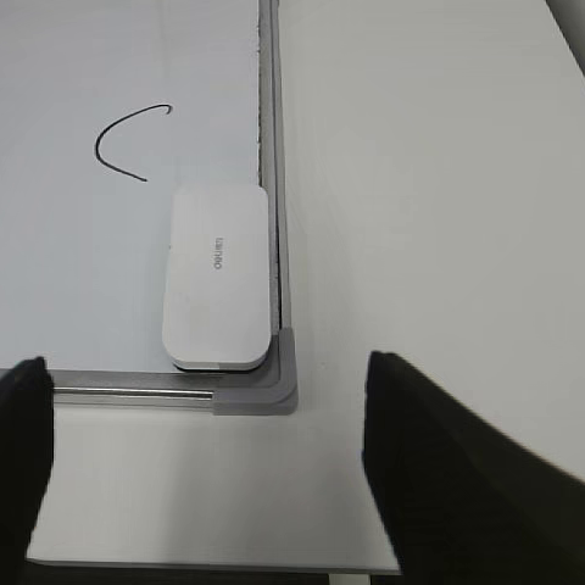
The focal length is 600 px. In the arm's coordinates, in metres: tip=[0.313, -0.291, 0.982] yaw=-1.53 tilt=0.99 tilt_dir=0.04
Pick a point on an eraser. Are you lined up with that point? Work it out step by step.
Eraser: at (216, 274)
Where the gripper would land, going straight down: (203, 546)
Error right in the picture ≈ 0.010 m
Error up in the picture ≈ 0.142 m
Picture right, in the arm's axes = (cos(yaw), sin(yaw)) = (cos(-1.53), sin(-1.53)) = (0.041, -0.999)
Picture up, in the arm's axes = (-sin(yaw), cos(yaw)) = (0.999, 0.041)
Move = error right * picture right + error up * picture up = 0.010 * (0.041, -0.999) + 0.142 * (0.999, 0.041) = (0.142, -0.004) m
Target = tip + move = (0.313, -0.291) + (0.142, -0.004) = (0.455, -0.295) m
Length of the move = sqrt(0.142^2 + (-0.004)^2) = 0.142 m
Lined up (within 0.02 m)? 0.142 >= 0.02, so no
